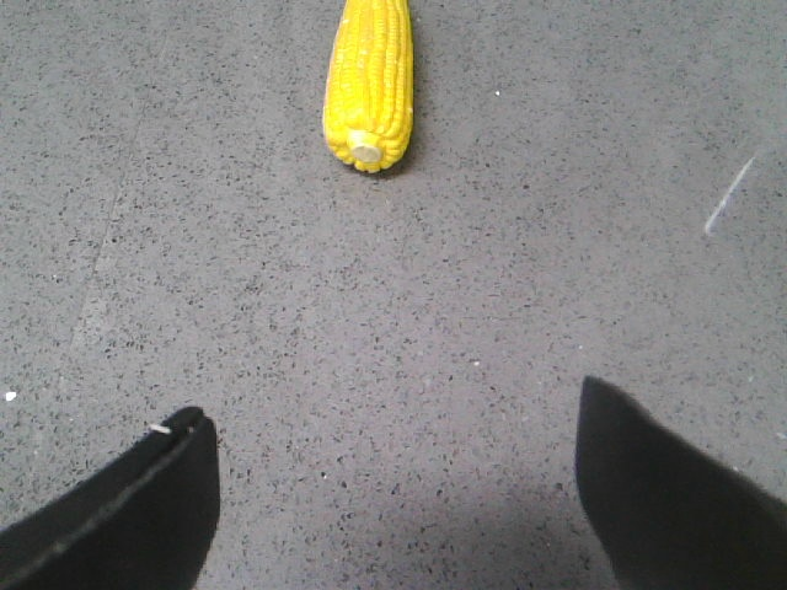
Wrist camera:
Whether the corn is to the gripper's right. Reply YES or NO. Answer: NO
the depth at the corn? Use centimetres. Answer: 33
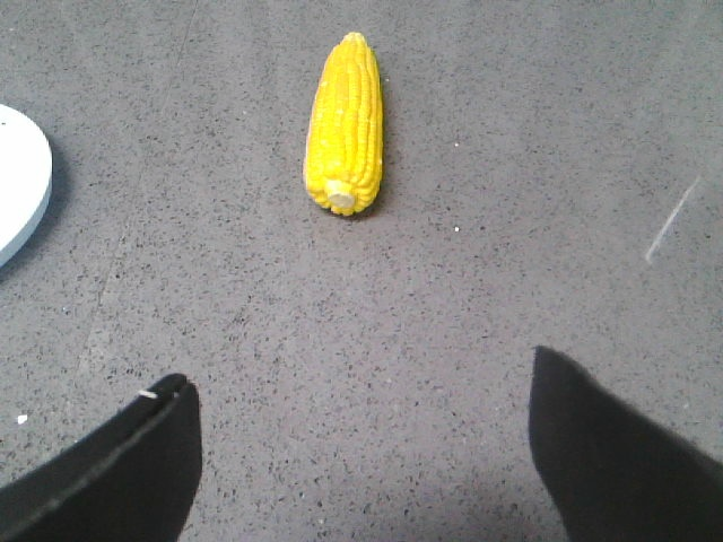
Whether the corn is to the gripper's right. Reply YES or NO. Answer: NO
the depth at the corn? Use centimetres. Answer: 35
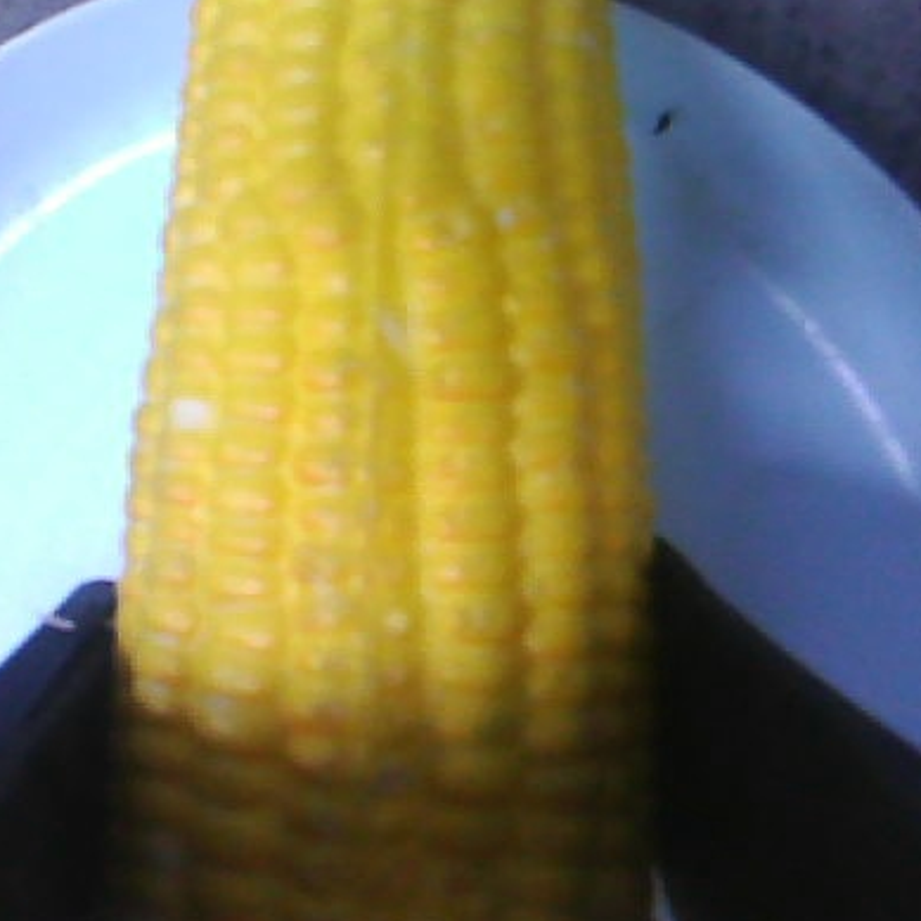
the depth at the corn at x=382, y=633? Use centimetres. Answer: 10
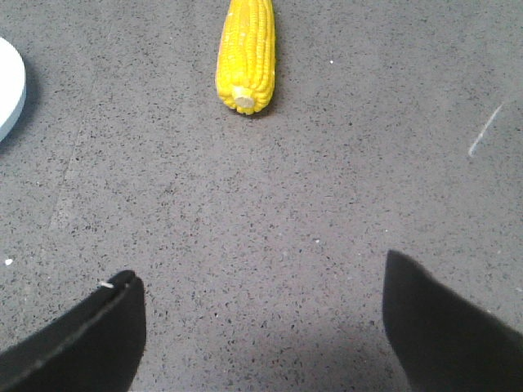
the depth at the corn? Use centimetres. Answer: 34
